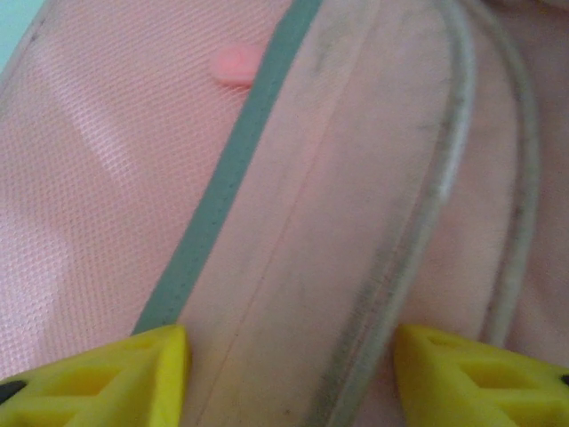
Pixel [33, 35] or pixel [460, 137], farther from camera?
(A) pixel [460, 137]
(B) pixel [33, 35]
B
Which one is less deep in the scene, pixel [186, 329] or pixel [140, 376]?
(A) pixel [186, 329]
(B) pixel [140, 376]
B
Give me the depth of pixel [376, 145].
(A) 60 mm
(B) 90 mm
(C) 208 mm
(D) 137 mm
B
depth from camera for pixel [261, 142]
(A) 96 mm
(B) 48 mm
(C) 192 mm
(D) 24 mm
A
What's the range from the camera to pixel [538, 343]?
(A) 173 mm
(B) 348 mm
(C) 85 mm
C
